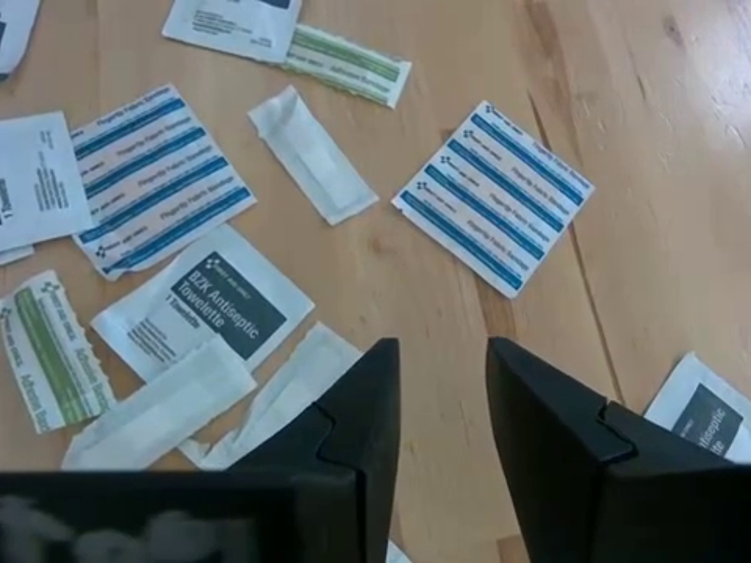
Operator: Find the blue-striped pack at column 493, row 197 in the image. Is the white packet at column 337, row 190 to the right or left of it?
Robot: left
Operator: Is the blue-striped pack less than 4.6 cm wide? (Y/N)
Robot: N
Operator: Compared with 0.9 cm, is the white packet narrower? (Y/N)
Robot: N
